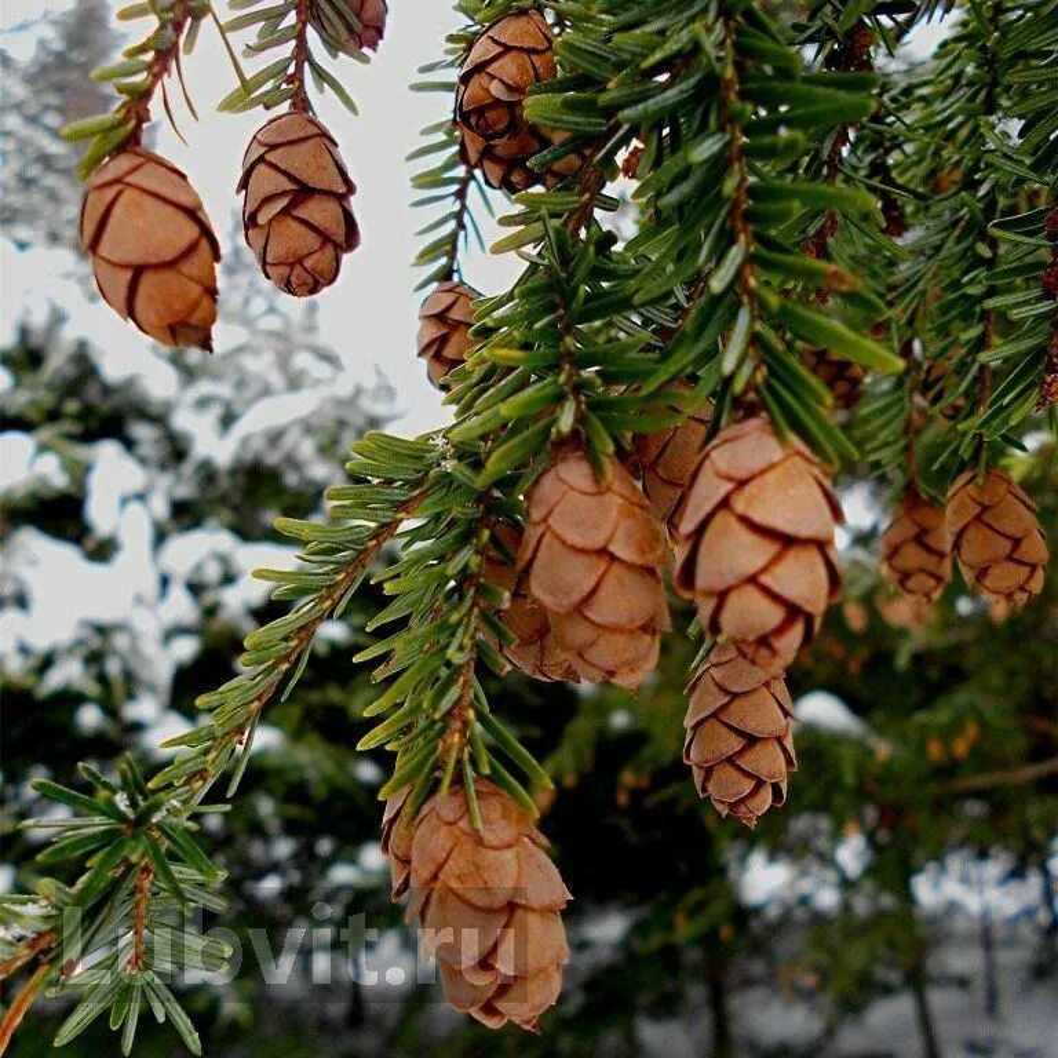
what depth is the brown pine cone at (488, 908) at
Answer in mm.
About 139 mm.
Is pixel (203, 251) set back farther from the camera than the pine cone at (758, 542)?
Yes.
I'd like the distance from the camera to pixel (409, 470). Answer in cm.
About 17.4 cm.
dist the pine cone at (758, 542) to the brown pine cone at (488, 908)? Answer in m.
About 0.043 m.
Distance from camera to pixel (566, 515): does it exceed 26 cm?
No.
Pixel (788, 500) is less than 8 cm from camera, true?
No.
